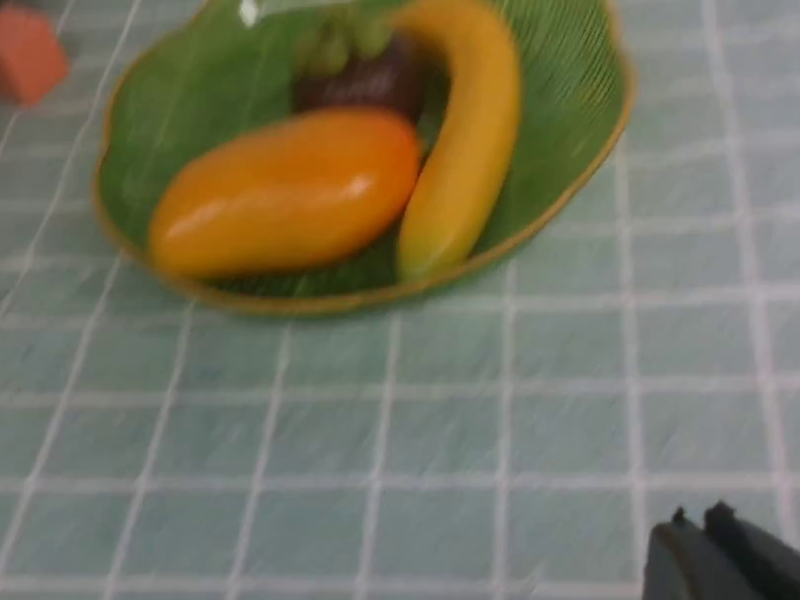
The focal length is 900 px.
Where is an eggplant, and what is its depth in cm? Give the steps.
Position in the image: (356, 59)
Edge pixels: (294, 56), (425, 68)
Span in pixels = √((425 - 294)² + (68 - 56)²) = 132 px
Real span ≈ 6.3 cm
Depth = focal length · real span / span in pixels = 900 · 6.3 / 132 = 43.0 cm
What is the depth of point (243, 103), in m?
0.492
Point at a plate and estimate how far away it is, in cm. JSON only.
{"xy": [201, 88], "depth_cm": 48.7}
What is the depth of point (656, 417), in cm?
33.7
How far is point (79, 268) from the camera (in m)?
0.447
